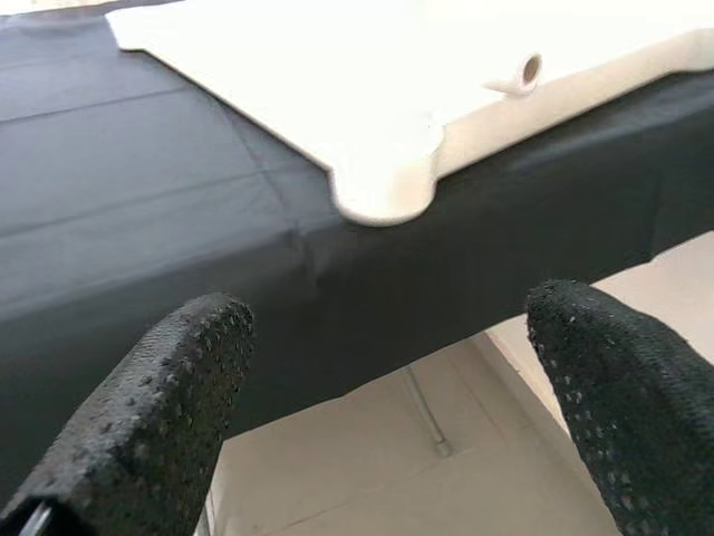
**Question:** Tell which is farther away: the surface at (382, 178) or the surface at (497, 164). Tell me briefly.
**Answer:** The surface at (497, 164) is the more distant one.

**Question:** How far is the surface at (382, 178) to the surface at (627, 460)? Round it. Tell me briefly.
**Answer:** Around 6 in.

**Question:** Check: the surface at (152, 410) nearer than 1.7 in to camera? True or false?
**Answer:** False.

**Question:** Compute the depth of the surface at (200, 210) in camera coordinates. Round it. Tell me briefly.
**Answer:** Somewhere near 9 in.

